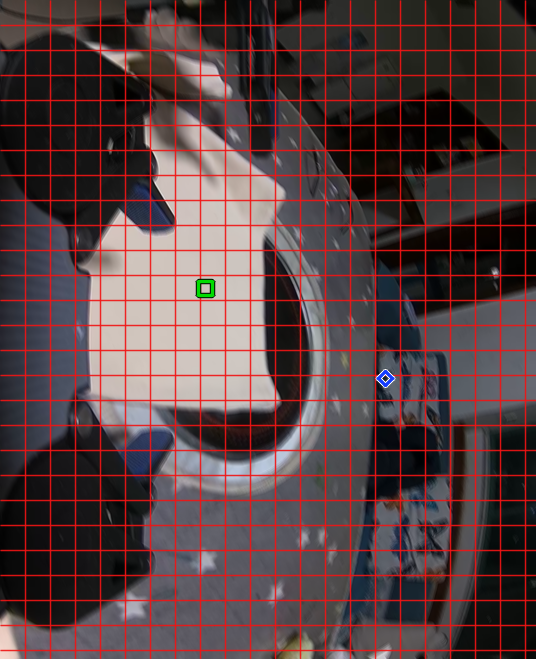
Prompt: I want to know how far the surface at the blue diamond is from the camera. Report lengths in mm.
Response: 1473 mm.

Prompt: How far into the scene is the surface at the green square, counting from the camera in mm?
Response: 235 mm.

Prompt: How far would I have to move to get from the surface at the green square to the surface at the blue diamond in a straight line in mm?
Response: 1477 mm.

